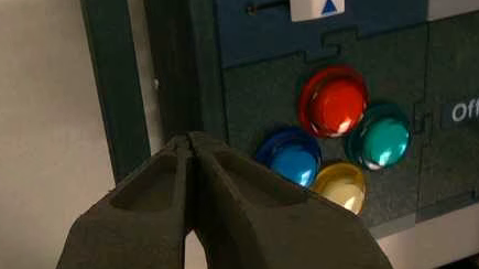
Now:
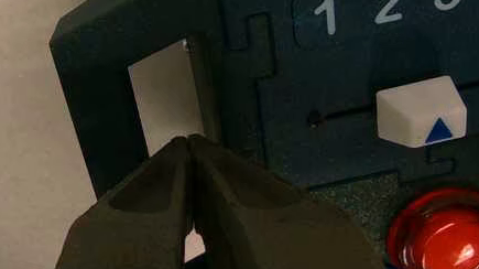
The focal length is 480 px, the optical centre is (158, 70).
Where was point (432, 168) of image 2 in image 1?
[325, 51]
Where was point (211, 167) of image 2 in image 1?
on the gripper
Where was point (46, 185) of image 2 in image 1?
[13, 123]
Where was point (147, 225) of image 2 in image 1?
on the gripper
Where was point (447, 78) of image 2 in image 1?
out of view
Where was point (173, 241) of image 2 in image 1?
on the gripper
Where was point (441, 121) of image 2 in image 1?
out of view
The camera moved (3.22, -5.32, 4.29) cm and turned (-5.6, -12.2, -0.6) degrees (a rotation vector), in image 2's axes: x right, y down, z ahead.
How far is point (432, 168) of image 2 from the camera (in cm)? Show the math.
Match in image 1: (325, 51)
Lens distortion: small
Corrected for the turn = (325, 51) rotated by (5.6, 12.2, 0.6) degrees = (454, 1)
Disparity in y = 1 - 168 = -167 px
Pixels from centre = 1 - 70 = -69 px
Depth = (focal length · move down - pixels from centre · move ahead) / disparity = (480 · (-5.32) - (-69) · 4.29) / (-167) = (-2553.6 - (-296.01)) / (-167) = -2257.59 / (-167) = 13.5 cm
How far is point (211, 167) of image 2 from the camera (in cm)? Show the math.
Match in image 1: it moves with the camera, so can't triangulate
Depth by eye ≈ 11.1 cm
